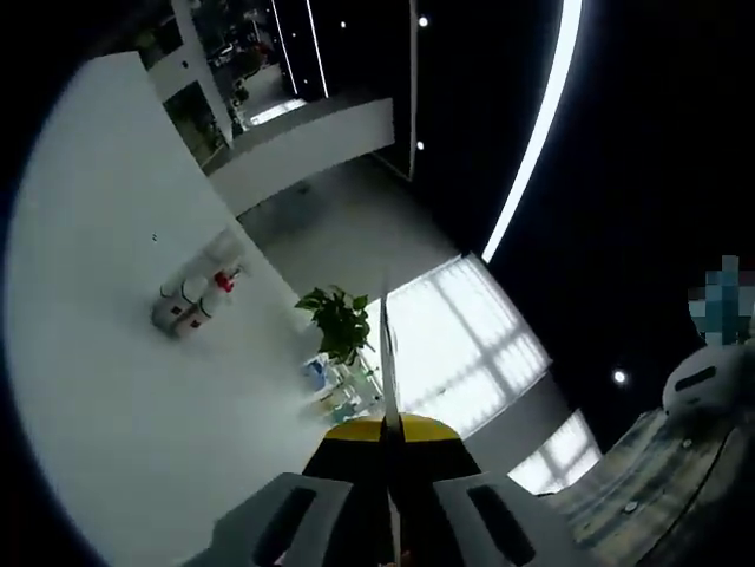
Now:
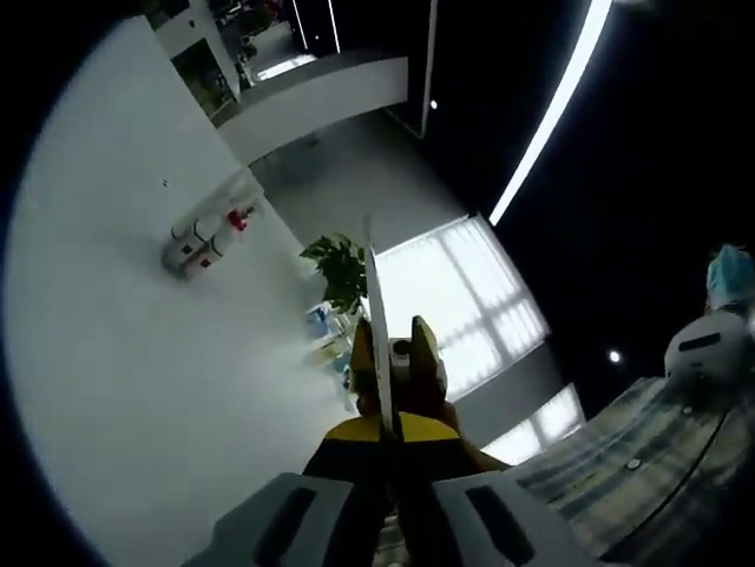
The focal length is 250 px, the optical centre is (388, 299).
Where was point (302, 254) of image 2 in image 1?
[297, 305]
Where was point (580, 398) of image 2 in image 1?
[589, 423]
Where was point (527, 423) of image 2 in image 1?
[537, 455]
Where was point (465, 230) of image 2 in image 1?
[459, 270]
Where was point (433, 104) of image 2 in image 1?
[419, 145]
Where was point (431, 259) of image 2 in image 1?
[426, 302]
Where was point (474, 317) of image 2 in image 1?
[474, 356]
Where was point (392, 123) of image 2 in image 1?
[381, 167]
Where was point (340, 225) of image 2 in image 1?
[334, 273]
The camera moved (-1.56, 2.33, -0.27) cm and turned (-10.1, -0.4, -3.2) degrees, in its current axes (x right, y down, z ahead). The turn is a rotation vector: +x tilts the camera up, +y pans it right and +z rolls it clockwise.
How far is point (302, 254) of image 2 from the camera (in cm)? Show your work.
Same point in image 1: (297, 305)
Lens distortion: small
Corrected for the turn = (297, 305) rotated by (10.1, 0.4, 3.2) degrees = (299, 256)
Parallax in x = 299 - 302 = -3 px, too small to triangulate
Depth by eye: about 125.1 cm
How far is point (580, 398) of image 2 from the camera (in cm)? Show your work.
Same point in image 1: (589, 423)
Lens distortion: too large to triangulate
Depth by eye: about 242.5 cm
